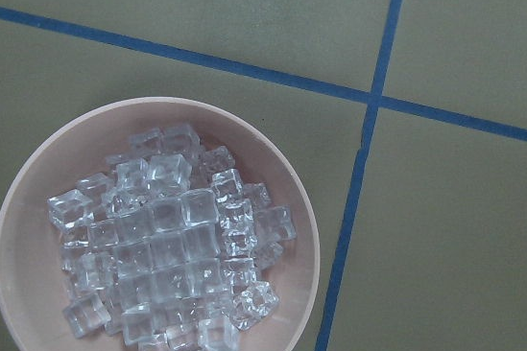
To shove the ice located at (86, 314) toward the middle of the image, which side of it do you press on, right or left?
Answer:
Left
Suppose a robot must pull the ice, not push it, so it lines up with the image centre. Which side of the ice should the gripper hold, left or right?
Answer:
Right
